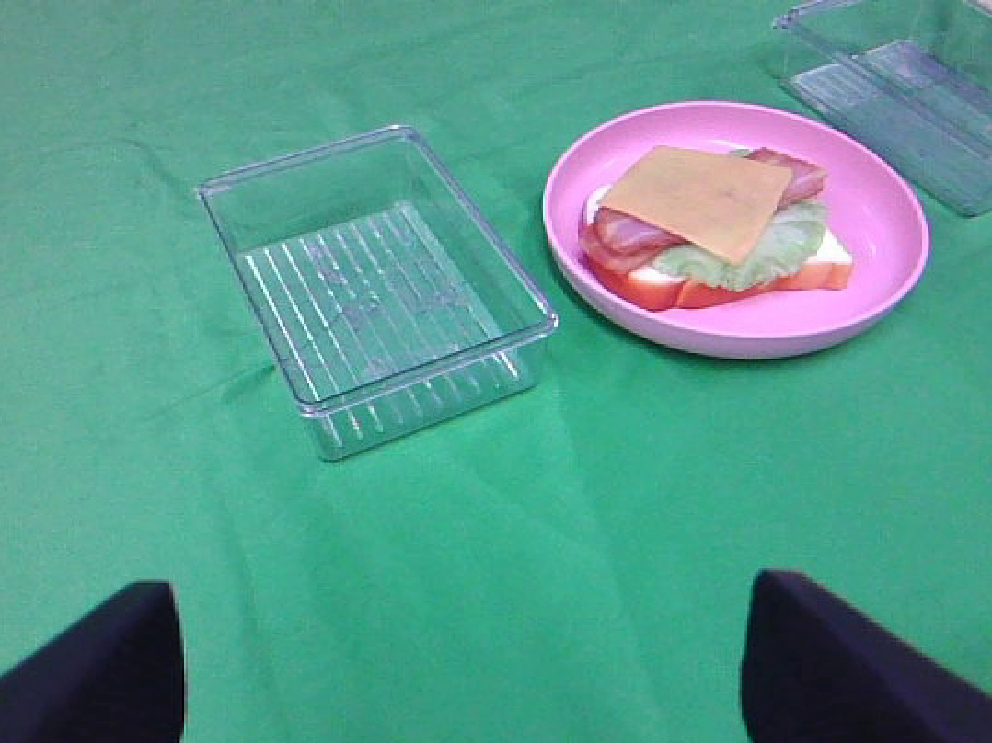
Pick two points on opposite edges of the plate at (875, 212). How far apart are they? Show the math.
Real size ≈ 20.8 cm
Edges: (547, 229), (926, 229)
Size in pixels = 926 − 547 = 379 px
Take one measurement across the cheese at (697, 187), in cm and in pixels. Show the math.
Real size ≈ 8.3 cm
Edges: (639, 161), (769, 220)
Size in pixels = √((769 − 639)² + (220 − 161)²) = 143 px
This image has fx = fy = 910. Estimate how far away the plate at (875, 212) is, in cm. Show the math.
Distance = focal length × real size / size in pixels = 910 × 20.8 / 379 = 49.9 cm
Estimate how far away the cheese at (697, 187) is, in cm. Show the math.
Distance = focal length × real size / size in pixels = 910 × 8.3 / 143 = 52.8 cm
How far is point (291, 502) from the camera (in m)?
0.43
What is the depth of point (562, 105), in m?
0.64
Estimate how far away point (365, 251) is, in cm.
54.5
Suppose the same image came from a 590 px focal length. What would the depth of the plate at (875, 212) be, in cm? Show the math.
Distance = focal length × real size / size in pixels = 590 × 20.8 / 379 = 32.4 cm
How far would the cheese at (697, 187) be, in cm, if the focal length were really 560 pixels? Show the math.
Distance = focal length × real size / size in pixels = 560 × 8.3 / 143 = 32.5 cm
